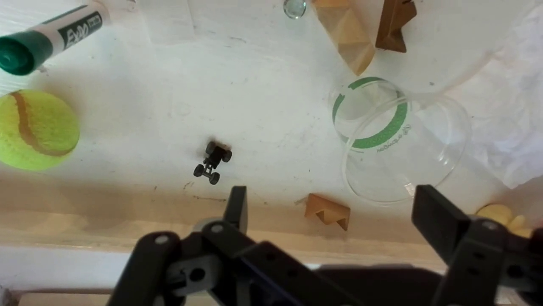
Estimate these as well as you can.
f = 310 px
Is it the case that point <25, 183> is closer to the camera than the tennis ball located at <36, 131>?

nope

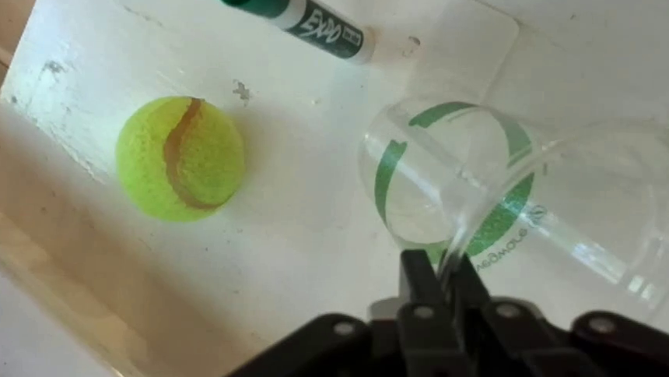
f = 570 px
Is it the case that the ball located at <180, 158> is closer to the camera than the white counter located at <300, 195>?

yep

